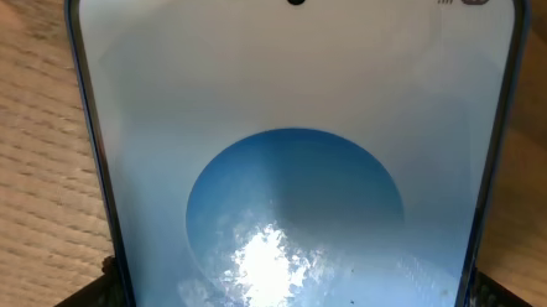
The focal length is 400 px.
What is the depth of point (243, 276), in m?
0.086
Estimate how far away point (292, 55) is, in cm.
6.8
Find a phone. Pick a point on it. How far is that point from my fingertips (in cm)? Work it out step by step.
Where the fingertips would meet: at (293, 296), depth ≈ 9.5 cm
Phone: at (298, 79), depth ≈ 7.0 cm
Forward = object depth - fingertip depth = 7.0 - 9.5 = -2.5 cm
Right of the fingertips ≈ 0.1 cm
Down from the fingertips ≈ -4.7 cm
Total distance = √(forward² + right² + down²) = √((-2.5)² + 0.1² + (-4.7)²) = 5.3 cm
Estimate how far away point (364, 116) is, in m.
0.073
